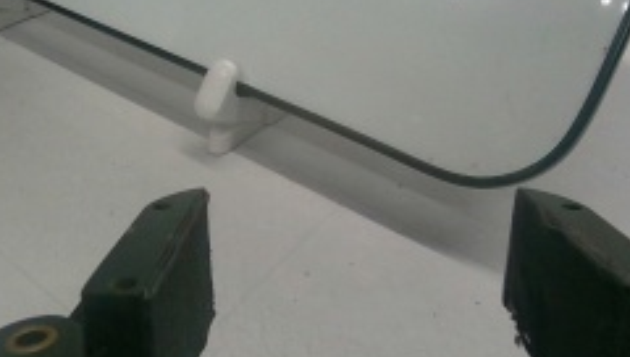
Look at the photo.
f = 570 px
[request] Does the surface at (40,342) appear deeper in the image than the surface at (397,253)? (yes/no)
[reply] no
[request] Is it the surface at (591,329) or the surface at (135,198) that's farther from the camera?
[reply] the surface at (135,198)
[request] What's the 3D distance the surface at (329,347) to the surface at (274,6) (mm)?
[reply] 121 millimeters
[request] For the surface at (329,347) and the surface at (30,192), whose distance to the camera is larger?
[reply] the surface at (30,192)
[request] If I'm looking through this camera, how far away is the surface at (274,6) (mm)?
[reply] 208 millimeters
